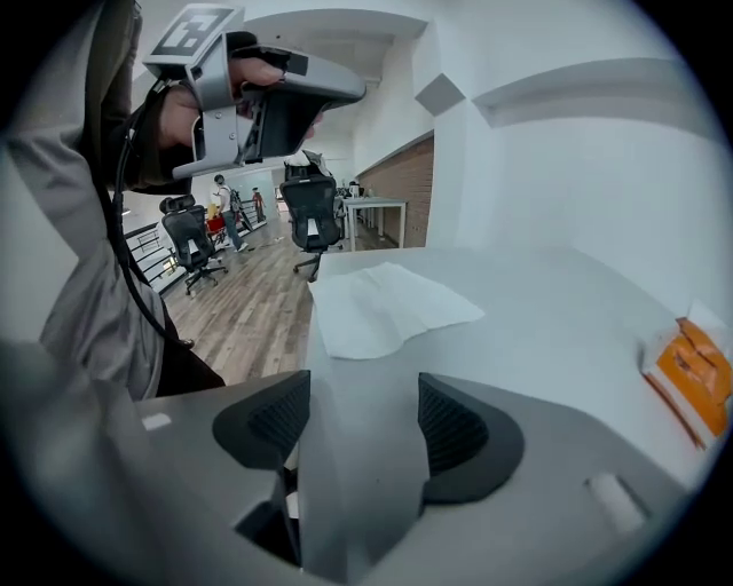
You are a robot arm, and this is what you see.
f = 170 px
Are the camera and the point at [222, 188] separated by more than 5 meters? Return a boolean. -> False
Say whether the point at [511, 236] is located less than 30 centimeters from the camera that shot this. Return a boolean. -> False
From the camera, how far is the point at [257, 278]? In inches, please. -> 80.5 inches
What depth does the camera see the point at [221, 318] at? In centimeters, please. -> 137.4 centimeters
